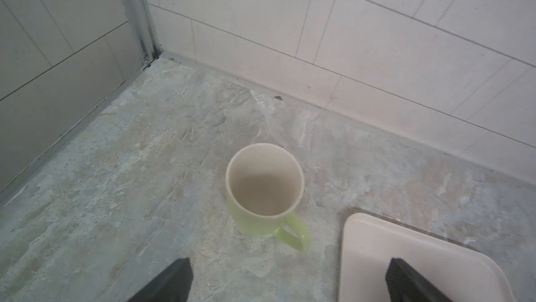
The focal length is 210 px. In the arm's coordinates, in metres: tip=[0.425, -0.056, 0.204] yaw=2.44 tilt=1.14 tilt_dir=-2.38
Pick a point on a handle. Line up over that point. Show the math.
Handle: pixel (285, 237)
Going straight down, the gripper lands at: (251, 298)
Gap right in the picture ≈ 0.035 m
Gap up in the picture ≈ 0.060 m
Picture right, in the arm's axes = (cos(yaw), sin(yaw)) = (cos(2.44), sin(2.44)) = (-0.764, 0.645)
Picture up, in the arm's axes = (-sin(yaw), cos(yaw)) = (-0.645, -0.764)
Move = gap right × picture right + gap up × picture up = 0.035 × (-0.764, 0.645) + 0.060 × (-0.645, -0.764) = (-0.065, -0.023) m
Target = tip + move = (0.425, -0.056) + (-0.065, -0.023) = (0.360, -0.079) m
Distance to move = √((-0.065)² + (-0.023)²) = 0.069 m
Lined up to begin with (within 0.02 m)? 0.069 ≥ 0.02, so no
